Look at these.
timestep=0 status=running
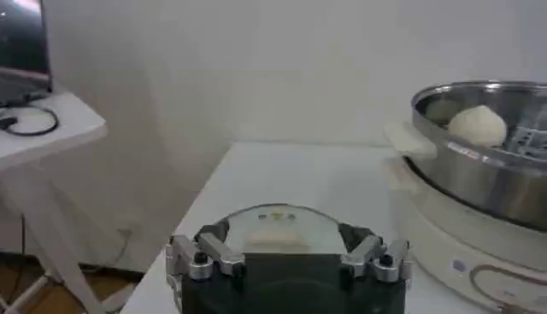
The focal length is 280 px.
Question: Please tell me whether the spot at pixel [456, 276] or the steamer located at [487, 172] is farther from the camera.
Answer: the spot at pixel [456, 276]

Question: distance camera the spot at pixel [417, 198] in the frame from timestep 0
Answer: roughly 38.0 centimetres

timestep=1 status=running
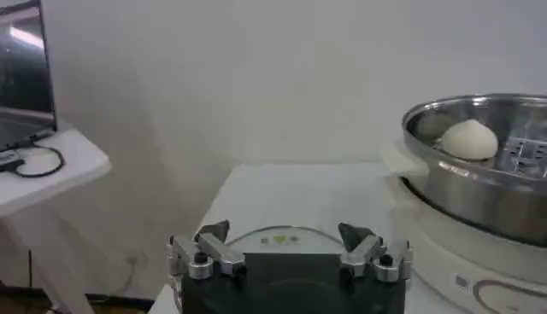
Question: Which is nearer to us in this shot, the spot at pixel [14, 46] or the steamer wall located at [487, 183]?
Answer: the steamer wall located at [487, 183]

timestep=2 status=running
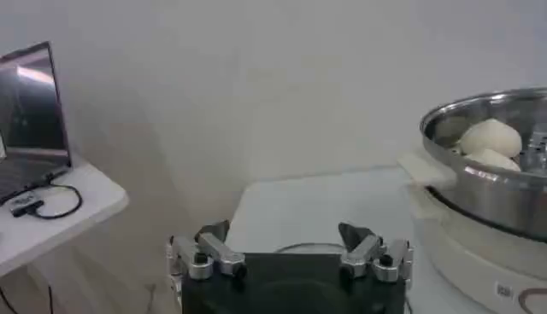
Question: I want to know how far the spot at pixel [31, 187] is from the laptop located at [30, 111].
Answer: roughly 23.2 centimetres

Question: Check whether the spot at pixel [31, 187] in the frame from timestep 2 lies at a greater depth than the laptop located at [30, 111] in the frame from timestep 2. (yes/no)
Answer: no

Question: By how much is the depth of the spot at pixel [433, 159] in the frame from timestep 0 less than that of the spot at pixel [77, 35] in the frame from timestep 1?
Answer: 42.0 centimetres

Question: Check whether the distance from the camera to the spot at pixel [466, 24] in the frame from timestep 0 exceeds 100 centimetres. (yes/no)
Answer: no

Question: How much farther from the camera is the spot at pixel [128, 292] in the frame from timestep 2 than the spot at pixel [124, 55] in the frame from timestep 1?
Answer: 43.7 centimetres

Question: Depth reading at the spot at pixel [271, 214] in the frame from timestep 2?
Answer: roughly 67.5 centimetres

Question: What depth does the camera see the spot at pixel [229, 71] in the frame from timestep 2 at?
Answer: roughly 70.9 centimetres

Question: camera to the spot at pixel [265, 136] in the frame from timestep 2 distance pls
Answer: roughly 77.2 centimetres

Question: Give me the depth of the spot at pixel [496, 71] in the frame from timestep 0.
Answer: roughly 60.2 centimetres

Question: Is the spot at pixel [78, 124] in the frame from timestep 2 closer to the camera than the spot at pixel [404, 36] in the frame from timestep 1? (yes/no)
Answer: no

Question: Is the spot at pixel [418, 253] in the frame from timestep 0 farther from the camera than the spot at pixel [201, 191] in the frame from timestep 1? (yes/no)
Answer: no

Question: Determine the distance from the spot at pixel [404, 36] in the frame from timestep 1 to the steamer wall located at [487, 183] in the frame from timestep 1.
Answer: roughly 45.1 centimetres

